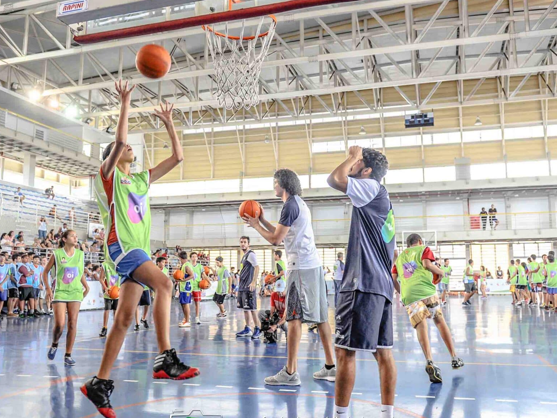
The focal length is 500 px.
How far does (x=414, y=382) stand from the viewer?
5.48m

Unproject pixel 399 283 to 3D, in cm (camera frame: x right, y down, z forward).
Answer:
(169, 104, 694)

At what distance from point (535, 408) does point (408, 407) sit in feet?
3.68

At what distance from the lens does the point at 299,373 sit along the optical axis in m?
5.99

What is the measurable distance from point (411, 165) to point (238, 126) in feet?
37.8

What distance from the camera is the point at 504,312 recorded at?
15.8 meters

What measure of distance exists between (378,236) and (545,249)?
30.8 metres

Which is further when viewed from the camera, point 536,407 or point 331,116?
point 331,116

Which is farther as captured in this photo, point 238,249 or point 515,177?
point 238,249

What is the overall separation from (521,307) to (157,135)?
84.5 ft

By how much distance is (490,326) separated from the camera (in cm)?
1133

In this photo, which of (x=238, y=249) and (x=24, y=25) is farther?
(x=238, y=249)

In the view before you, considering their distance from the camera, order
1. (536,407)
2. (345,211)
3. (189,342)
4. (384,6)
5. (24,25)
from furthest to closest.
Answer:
1. (345,211)
2. (24,25)
3. (384,6)
4. (189,342)
5. (536,407)

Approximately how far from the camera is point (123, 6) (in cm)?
562

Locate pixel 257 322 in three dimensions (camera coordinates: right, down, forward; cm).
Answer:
(-46, 250, 1099)

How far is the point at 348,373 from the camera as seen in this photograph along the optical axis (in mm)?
3563

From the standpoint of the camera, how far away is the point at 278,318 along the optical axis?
358 inches

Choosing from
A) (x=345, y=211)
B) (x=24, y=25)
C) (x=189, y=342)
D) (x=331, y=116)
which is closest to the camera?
(x=189, y=342)

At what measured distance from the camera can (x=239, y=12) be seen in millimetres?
5845

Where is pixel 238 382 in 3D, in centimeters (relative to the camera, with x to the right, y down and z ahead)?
(-44, 190, 545)

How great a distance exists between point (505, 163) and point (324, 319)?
27649 mm

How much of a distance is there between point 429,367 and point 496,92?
1095 inches

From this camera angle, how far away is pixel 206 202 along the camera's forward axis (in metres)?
32.6
